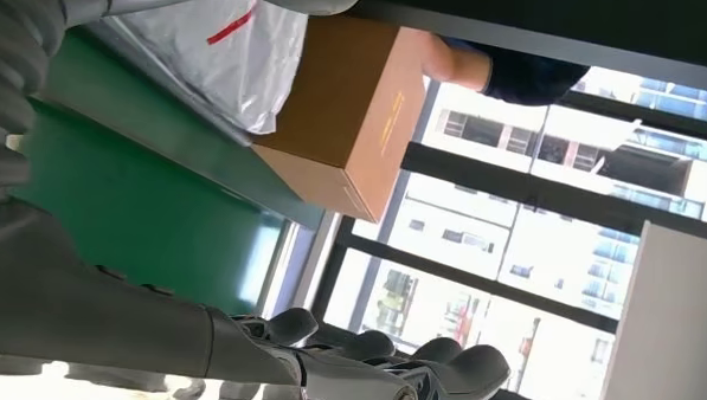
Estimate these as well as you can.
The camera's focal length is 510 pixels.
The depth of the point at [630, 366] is 1.84 meters.
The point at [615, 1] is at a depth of 0.37 meters.
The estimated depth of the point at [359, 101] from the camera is 0.47 meters.
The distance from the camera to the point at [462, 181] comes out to 2.42 meters.
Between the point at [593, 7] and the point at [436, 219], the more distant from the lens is the point at [436, 219].
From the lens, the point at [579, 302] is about 2.16 meters away.
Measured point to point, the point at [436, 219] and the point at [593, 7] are 2.07 meters apart.
